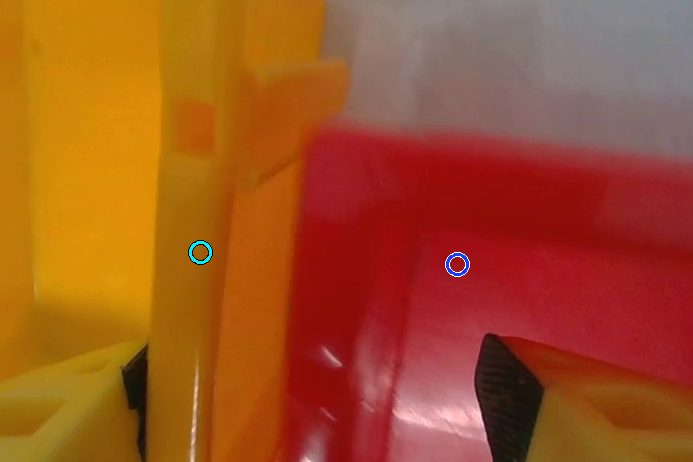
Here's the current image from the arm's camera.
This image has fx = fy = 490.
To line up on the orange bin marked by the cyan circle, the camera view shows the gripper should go up.
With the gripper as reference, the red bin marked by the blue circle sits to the right.
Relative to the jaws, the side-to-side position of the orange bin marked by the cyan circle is 1.8 centimeters to the left.
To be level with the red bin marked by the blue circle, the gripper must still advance 4.2 centimeters.
